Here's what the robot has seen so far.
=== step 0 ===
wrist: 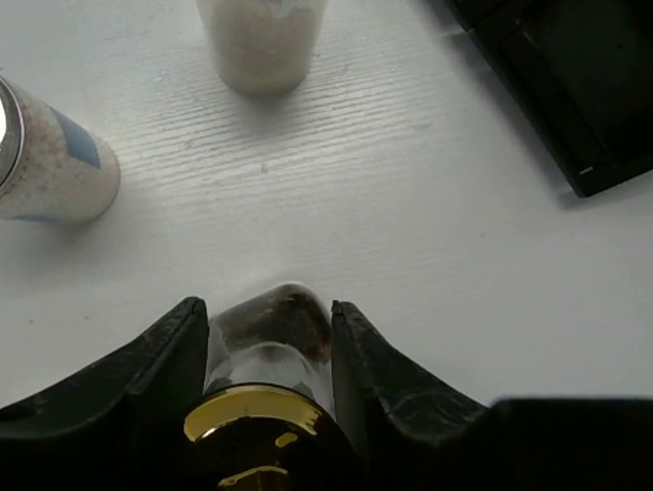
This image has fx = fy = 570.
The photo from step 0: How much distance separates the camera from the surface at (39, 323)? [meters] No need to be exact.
~0.33 m
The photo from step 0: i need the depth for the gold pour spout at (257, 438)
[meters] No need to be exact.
~0.10 m
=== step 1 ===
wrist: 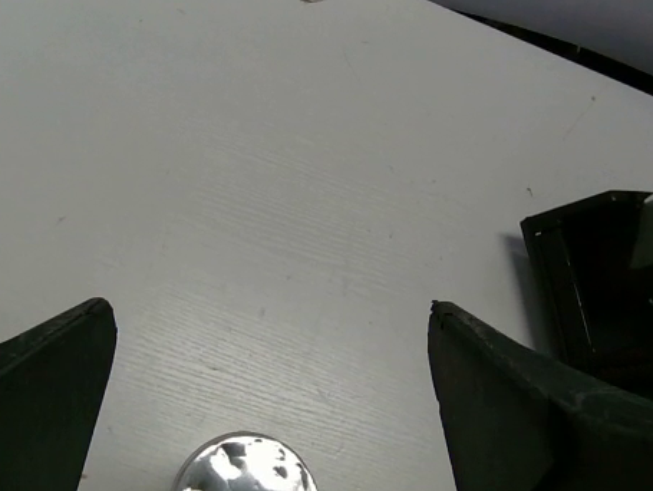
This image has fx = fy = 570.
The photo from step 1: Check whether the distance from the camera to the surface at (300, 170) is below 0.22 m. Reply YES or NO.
NO
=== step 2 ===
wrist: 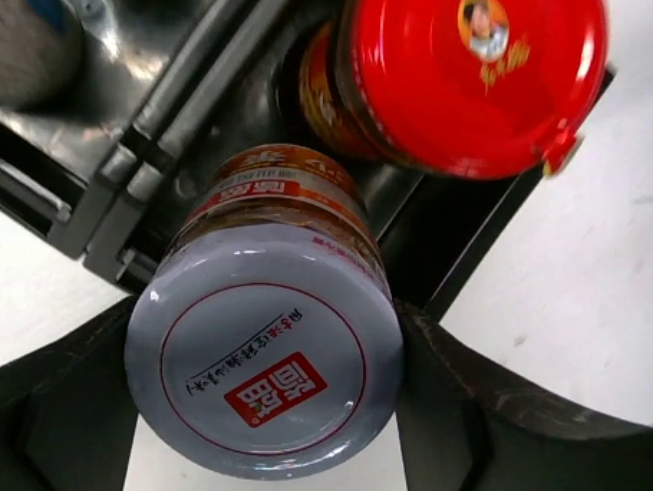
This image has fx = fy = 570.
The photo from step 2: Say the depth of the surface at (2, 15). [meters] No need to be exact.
~0.14 m
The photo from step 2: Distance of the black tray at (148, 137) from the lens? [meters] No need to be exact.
~0.18 m
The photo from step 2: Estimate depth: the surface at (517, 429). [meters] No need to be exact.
~0.07 m
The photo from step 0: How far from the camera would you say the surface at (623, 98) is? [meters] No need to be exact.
~0.37 m
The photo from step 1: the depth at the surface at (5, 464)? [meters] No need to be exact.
~0.09 m
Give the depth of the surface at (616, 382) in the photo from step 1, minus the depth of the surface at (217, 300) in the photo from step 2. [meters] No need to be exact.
0.28 m
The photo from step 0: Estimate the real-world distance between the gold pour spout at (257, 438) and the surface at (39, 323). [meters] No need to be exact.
~0.29 m
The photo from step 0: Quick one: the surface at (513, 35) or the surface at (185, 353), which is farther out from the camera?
The surface at (513, 35)
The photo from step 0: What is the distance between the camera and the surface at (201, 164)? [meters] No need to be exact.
~0.34 m
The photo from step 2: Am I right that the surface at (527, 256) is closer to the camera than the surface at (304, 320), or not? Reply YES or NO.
NO
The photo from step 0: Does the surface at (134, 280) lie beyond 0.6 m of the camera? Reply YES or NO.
NO
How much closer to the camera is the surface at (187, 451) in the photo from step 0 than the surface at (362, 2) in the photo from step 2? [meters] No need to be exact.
0.02 m
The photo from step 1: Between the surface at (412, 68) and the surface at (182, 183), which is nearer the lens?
The surface at (182, 183)
